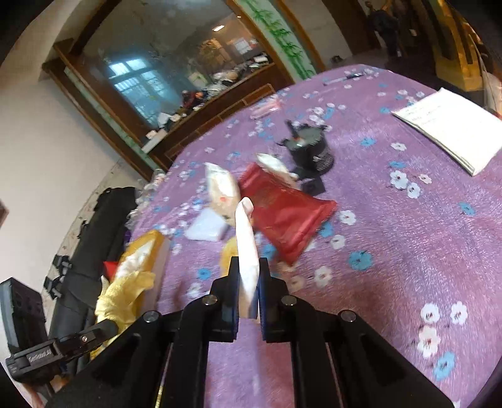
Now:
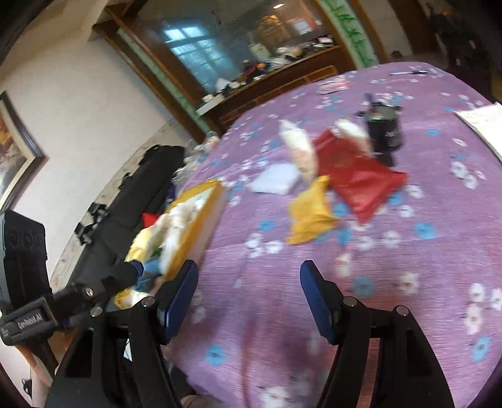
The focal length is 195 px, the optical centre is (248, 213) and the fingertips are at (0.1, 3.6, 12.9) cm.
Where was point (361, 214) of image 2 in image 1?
[289, 254]
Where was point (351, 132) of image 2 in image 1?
[272, 166]
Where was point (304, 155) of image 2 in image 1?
[223, 203]
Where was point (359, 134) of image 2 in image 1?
[280, 168]
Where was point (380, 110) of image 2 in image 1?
[304, 134]
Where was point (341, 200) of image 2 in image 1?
[269, 241]
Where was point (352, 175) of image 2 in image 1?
[275, 214]
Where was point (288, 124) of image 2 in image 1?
[213, 165]
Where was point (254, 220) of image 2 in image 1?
[193, 269]
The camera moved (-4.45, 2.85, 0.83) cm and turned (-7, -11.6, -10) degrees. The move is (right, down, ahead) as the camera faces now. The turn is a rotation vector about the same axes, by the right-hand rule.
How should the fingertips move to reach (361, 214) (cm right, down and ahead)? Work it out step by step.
Same point in image 1: (289, 254)
Lens distortion: too large to triangulate
Depth ≈ 18.1 cm
Right of the camera ≈ 12.0 cm
Down from the camera ≈ 0.1 cm
Offset = (right, down, depth) - fingertips = (12.0, 0.1, 18.1) - (0.1, 3.6, 12.9) = (11.9, -3.5, 5.2) cm
Between the fingers? no
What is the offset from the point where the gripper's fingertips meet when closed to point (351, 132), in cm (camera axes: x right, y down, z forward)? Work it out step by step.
Same point in image 1: (272, 166)
Lens distortion: too large to triangulate
Depth ≈ 21.2 cm
Right of the camera ≈ 13.5 cm
Down from the camera ≈ -10.5 cm
Offset = (right, down, depth) - fingertips = (13.5, -10.5, 21.2) - (0.1, 3.6, 12.9) = (13.4, -14.1, 8.3) cm
Between the fingers? no
